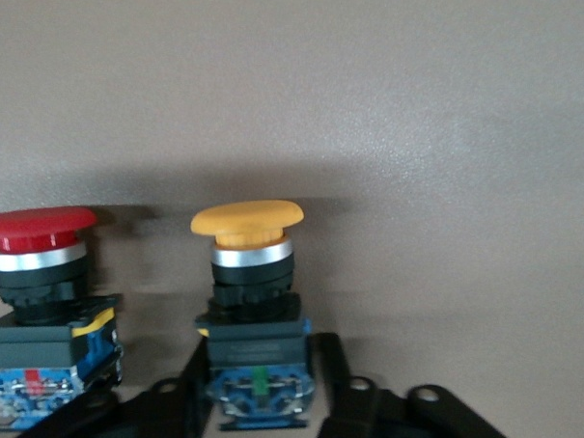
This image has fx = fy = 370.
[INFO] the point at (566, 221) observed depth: 14.8 centimetres
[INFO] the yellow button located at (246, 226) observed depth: 12.4 centimetres
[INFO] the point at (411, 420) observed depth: 10.4 centimetres
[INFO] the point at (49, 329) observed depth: 13.1 centimetres
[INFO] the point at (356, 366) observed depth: 15.7 centimetres
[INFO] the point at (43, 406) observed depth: 13.4 centimetres
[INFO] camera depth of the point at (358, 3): 14.2 centimetres
